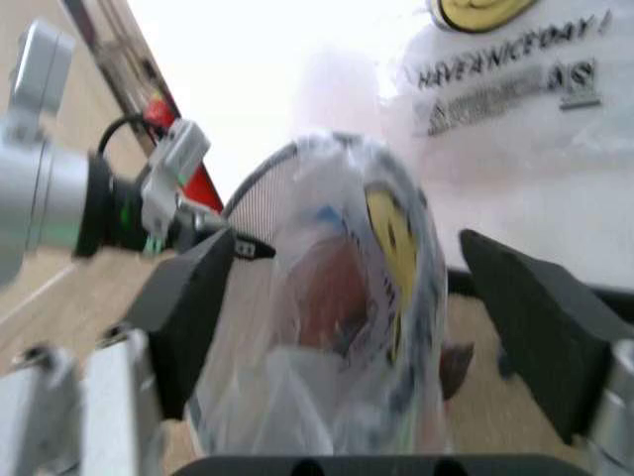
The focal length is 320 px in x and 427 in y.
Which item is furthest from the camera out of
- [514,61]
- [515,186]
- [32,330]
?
[32,330]

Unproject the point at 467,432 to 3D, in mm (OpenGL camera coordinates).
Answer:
(230, -216, -476)

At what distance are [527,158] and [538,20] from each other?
0.134m

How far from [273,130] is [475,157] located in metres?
0.420

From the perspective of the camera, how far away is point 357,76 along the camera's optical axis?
1.748ft

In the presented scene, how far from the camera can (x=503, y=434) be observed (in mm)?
455

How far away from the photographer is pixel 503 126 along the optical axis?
0.427 m

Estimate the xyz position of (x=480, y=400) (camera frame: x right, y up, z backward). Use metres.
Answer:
(0.260, -0.187, -0.495)

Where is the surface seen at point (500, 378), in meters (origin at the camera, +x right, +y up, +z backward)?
(0.296, -0.164, -0.504)

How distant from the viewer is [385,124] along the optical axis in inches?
19.48

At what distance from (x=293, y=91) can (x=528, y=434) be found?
1.867 ft

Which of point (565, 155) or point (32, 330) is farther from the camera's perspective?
point (32, 330)

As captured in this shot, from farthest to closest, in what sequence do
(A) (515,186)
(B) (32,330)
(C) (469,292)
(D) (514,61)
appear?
1. (B) (32,330)
2. (C) (469,292)
3. (A) (515,186)
4. (D) (514,61)

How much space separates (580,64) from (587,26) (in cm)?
3.1

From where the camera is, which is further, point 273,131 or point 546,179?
point 273,131

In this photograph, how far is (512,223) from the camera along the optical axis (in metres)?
0.502

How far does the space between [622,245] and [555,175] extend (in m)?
0.114

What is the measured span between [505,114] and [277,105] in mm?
420

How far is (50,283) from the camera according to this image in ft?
5.918

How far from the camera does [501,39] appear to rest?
1.234 feet

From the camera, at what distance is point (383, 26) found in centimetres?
44.0

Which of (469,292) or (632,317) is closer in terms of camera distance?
(632,317)

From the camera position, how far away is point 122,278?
4.727ft
